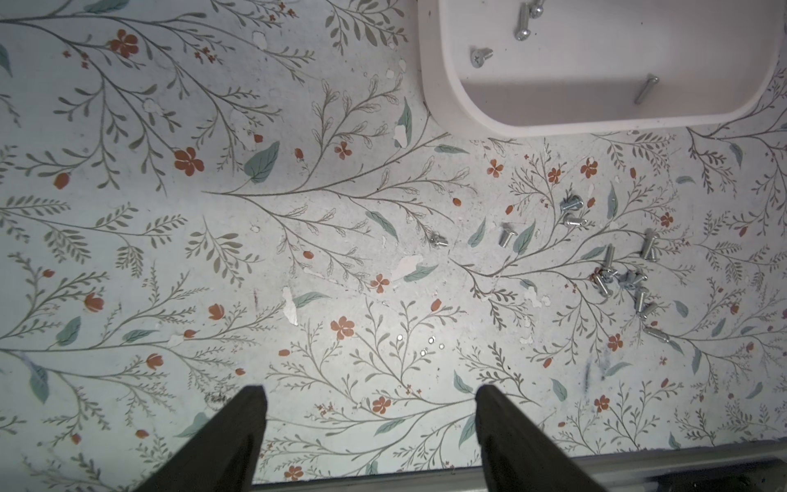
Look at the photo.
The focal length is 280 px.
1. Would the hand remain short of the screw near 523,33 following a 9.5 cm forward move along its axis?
yes
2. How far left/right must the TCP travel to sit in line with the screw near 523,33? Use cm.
right by 11.3 cm
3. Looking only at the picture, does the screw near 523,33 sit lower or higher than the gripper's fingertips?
higher
